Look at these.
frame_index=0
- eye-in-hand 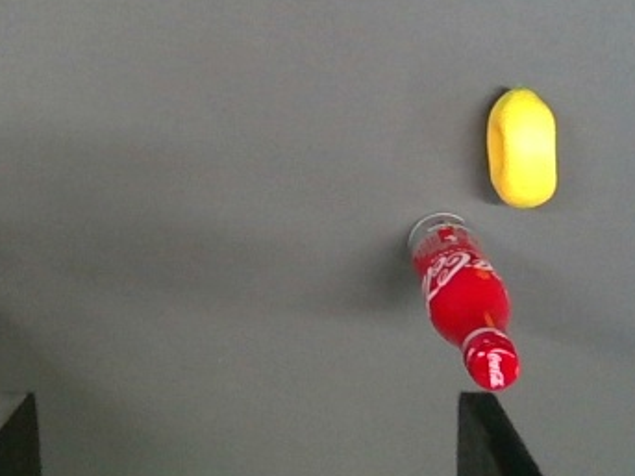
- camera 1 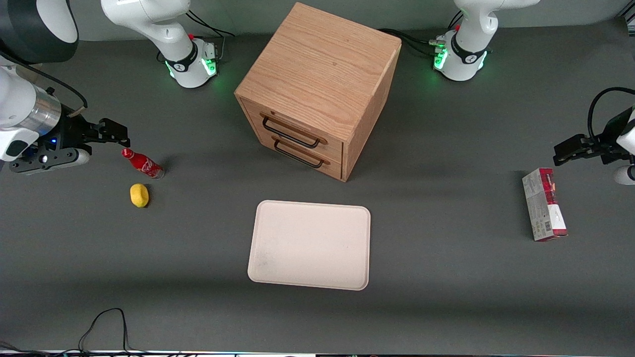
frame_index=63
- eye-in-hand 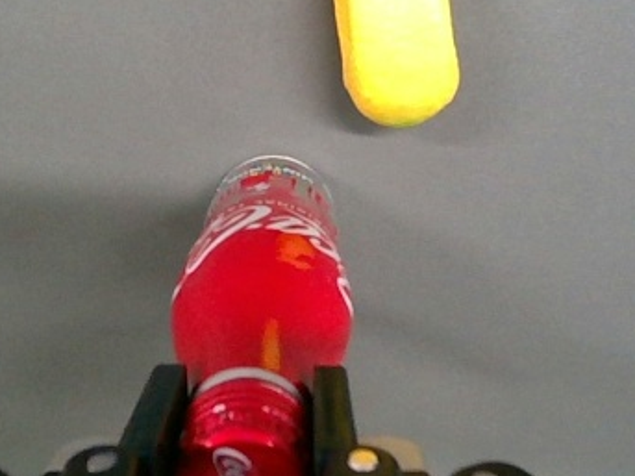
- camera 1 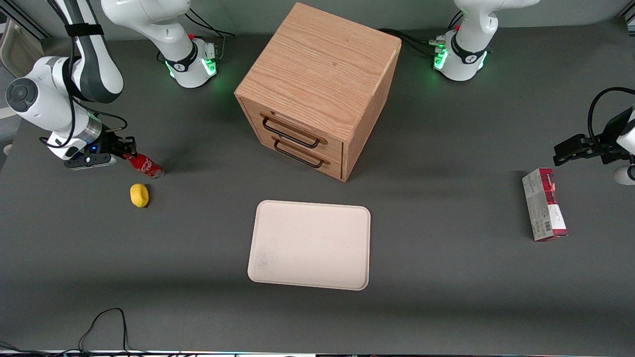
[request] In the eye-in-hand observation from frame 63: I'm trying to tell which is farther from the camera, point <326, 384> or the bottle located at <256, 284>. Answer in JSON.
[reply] {"value": "bottle located at <256, 284>"}
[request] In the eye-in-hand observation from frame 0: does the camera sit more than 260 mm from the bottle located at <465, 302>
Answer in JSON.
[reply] {"value": true}
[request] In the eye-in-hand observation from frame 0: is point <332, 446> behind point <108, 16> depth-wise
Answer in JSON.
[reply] {"value": true}
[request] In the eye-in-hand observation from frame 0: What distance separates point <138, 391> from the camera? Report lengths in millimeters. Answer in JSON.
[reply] {"value_mm": 612}
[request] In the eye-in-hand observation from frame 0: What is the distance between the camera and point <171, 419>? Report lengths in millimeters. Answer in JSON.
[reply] {"value_mm": 622}
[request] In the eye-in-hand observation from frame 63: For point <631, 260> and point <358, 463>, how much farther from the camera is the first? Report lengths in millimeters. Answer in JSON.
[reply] {"value_mm": 211}
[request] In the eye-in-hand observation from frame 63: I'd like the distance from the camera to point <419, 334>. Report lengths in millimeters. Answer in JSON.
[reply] {"value_mm": 329}
